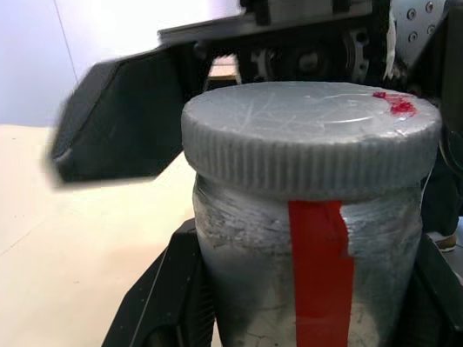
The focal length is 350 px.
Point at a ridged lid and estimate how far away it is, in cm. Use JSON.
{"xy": [294, 140], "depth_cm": 5.2}
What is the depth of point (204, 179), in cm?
6.2
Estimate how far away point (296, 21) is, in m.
0.10
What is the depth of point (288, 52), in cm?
10.5
